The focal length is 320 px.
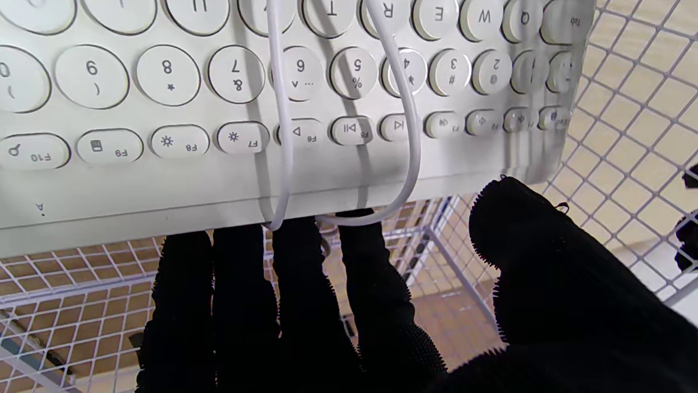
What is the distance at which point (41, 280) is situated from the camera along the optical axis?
0.186m

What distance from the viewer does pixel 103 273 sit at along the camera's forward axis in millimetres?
197

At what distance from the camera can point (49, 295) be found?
0.625 ft

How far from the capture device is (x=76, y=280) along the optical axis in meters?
0.193

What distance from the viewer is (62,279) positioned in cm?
19.0

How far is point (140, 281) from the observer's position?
0.206 meters

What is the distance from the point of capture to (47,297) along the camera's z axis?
0.191m
